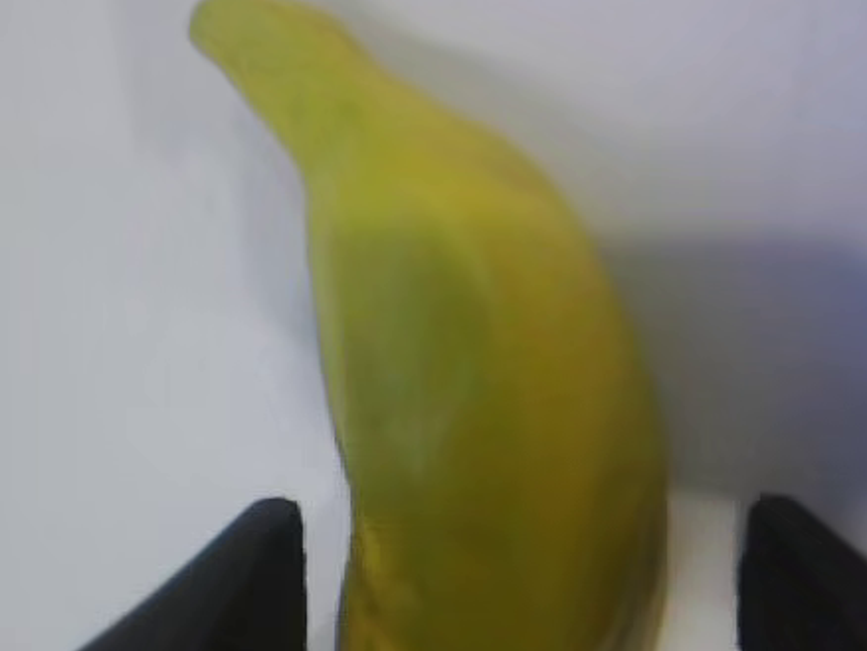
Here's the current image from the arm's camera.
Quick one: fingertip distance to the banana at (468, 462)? 29 mm.
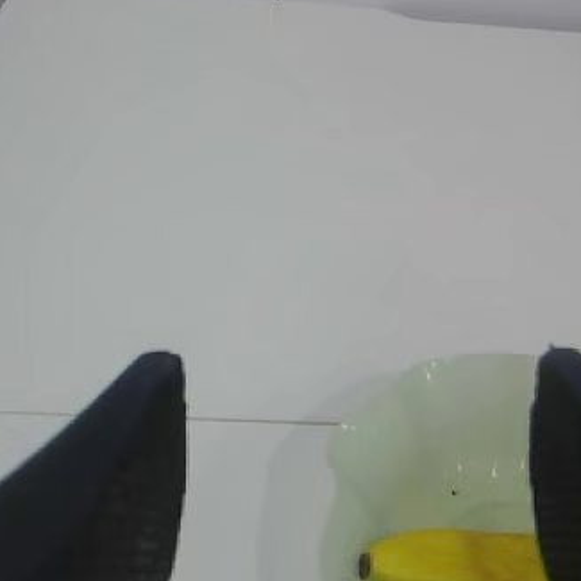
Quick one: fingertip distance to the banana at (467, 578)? 326 mm.
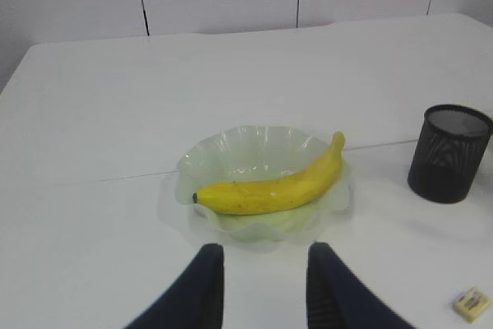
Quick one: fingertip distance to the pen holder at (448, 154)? 442 mm.
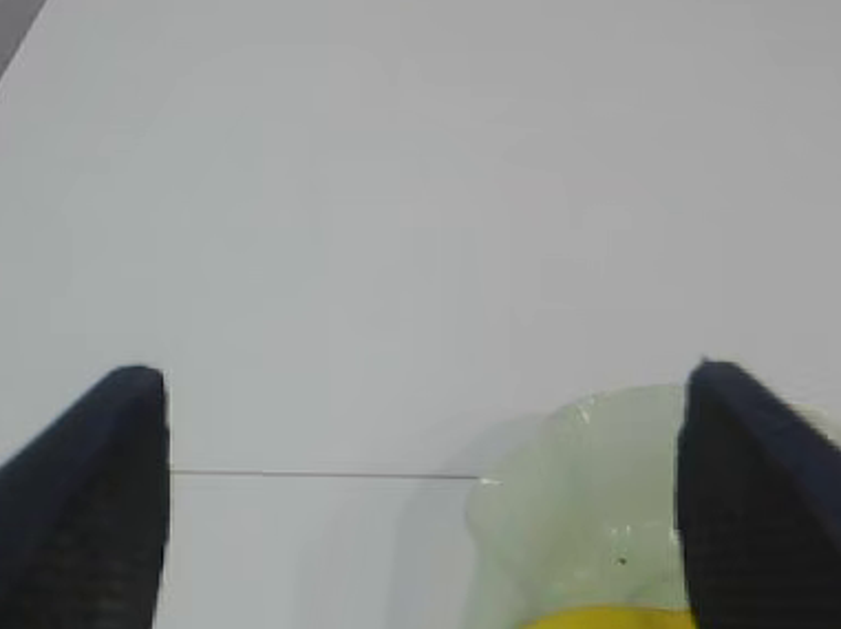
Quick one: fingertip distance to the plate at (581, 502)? 386 mm.
